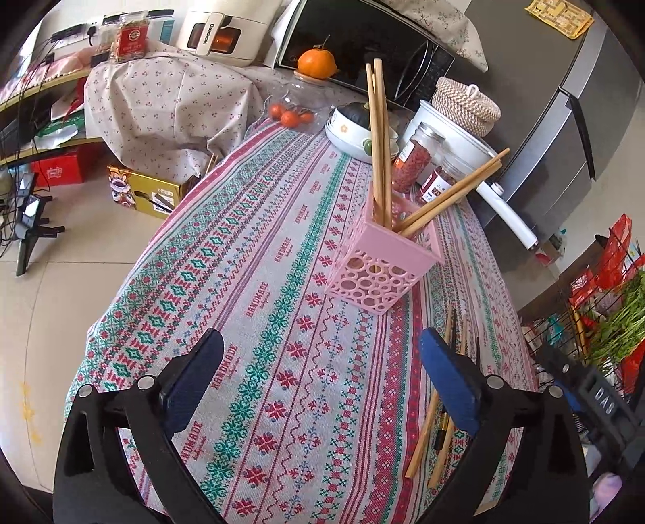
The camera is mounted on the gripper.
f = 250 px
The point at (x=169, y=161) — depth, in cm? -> 56.8 cm
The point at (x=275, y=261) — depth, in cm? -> 25.4 cm
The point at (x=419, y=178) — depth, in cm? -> 49.6 cm
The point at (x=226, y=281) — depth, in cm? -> 21.8 cm
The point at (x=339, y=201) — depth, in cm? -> 36.9 cm
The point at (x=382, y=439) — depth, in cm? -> 16.9 cm
